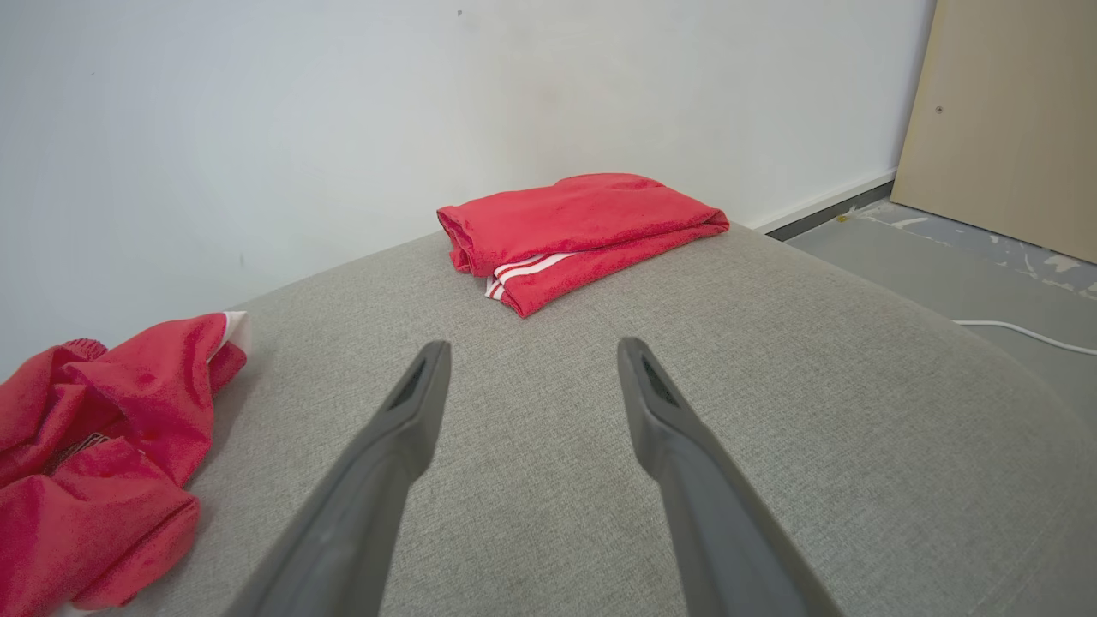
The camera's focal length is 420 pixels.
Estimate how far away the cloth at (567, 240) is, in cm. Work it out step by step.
Physical size ≈ 21.5 cm
Endpoints: (457, 269), (706, 205)
Size in the image = sqrt((706 - 457)^2 + (269 - 205)^2) = 257 px
Distance = focal length * physical size / size in the image = 420 * 21.5 / 257 = 35.1 cm
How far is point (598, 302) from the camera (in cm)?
28.9
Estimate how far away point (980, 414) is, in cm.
18.5
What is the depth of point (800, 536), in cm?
15.8
